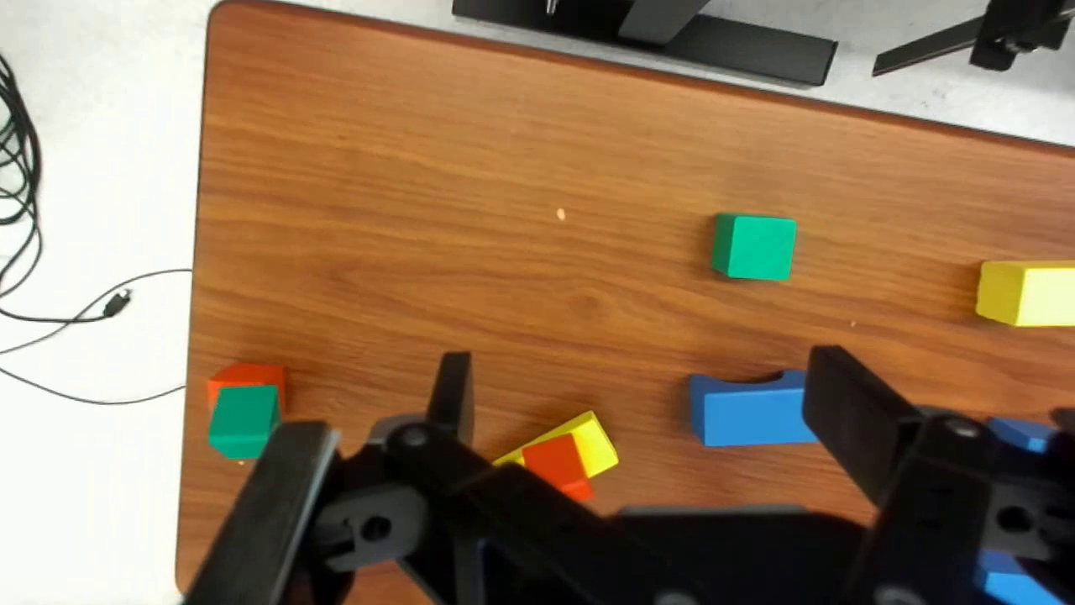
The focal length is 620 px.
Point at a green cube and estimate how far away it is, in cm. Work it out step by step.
Position in the image: (756, 238)
Endpoints: (714, 244), (792, 251)
Size in the image = √((792 − 714)² + (251 − 244)²) = 78 px
True size ≈ 3.8 cm
Distance = focal length × true size / size in the image = 620 × 3.8 / 78 = 30.2 cm
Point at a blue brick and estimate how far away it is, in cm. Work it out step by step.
Position in the image: (744, 414)
Endpoints: (751, 383), (754, 444)
Size in the image = √((754 − 751)² + (444 − 383)²) = 61 px
True size ≈ 3.3 cm
Distance = focal length × true size / size in the image = 620 × 3.3 / 61 = 33.5 cm
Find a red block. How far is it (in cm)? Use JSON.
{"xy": [550, 456], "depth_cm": 33.6}
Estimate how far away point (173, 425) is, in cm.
120.8
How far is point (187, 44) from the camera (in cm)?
103.9
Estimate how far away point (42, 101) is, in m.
1.060
